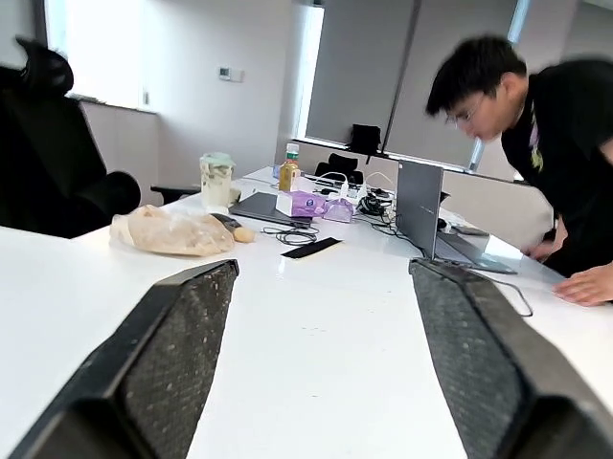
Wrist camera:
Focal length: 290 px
So how far away from us is point x=534, y=122 in this picture (metres)? Leave out the unit. 0.819
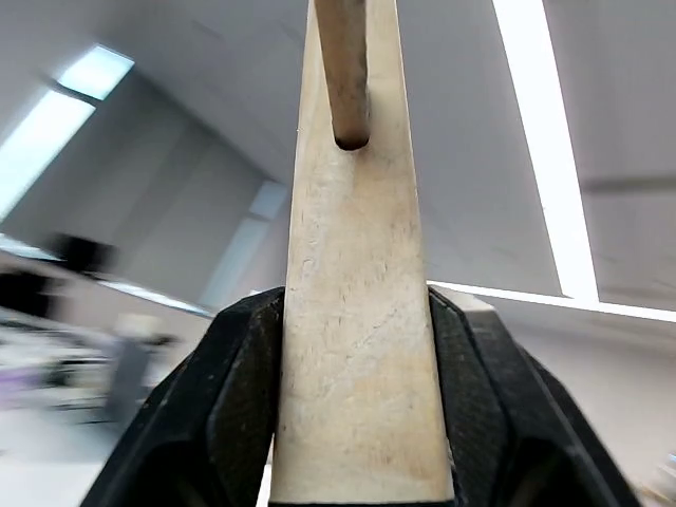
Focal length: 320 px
So how far away from us is point x=244, y=307 in this picture (metres)? Leave out the unit. 0.076
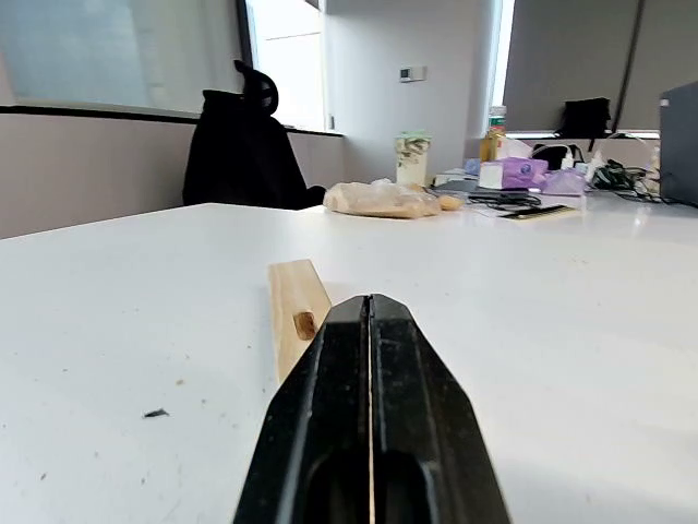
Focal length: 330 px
So how far away from us is point x=576, y=463 in this picture (metres)? Leave out the unit. 0.115
